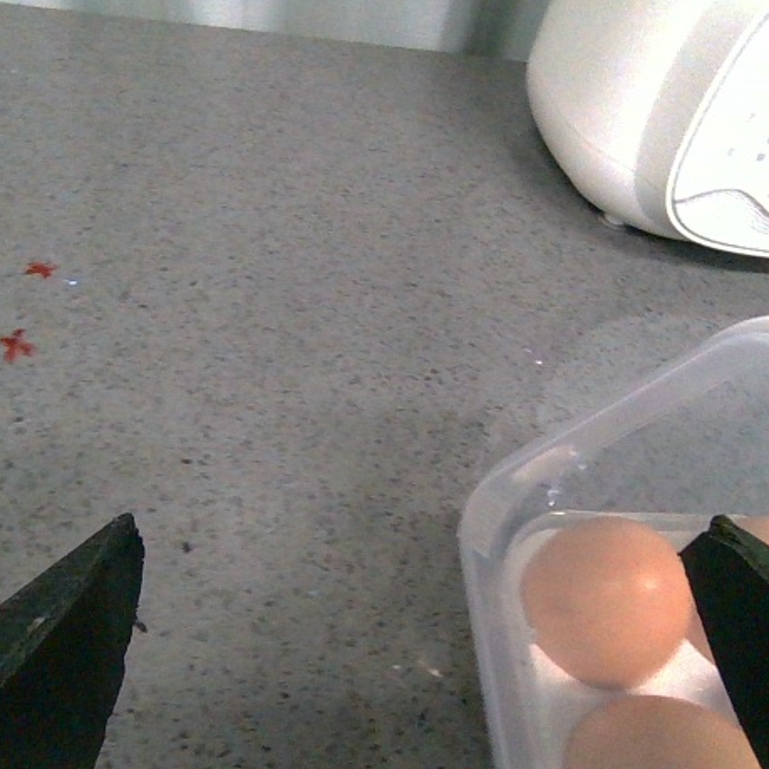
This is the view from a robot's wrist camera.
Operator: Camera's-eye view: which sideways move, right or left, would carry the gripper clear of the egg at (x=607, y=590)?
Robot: left
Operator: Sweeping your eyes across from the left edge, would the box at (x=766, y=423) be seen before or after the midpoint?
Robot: after
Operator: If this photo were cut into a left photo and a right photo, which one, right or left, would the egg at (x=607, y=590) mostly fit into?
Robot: right
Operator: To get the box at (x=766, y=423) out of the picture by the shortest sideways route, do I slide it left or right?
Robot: right
